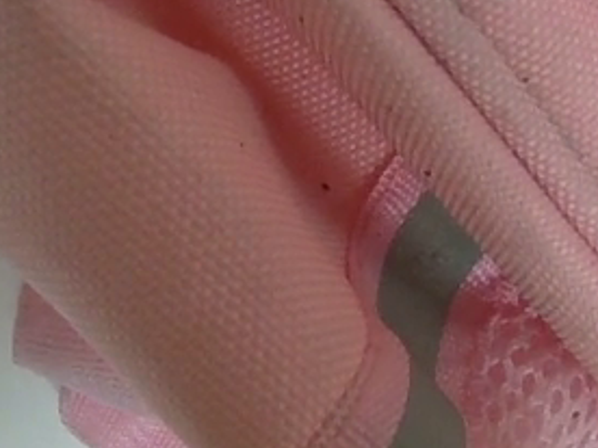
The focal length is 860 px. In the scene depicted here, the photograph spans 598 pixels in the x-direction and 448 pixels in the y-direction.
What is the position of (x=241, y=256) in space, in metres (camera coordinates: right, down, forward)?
(-0.004, 0.002, 0.065)

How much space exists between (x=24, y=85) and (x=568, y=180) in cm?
4.8

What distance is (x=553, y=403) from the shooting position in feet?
0.285

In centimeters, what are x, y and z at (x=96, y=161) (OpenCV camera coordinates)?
(-1.5, -0.5, 6.4)

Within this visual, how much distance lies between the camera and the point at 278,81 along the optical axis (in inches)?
3.31

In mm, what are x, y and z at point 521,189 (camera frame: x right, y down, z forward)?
(21, -3, 79)

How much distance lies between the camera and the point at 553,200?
0.080 meters

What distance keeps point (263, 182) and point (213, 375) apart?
16 millimetres

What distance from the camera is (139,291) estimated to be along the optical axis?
64mm

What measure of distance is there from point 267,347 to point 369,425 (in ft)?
0.034

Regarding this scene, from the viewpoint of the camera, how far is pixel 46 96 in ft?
0.210

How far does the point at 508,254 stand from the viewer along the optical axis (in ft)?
0.266

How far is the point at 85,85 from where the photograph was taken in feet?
0.209

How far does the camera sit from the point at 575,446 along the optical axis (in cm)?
9.0

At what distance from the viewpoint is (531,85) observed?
0.255ft
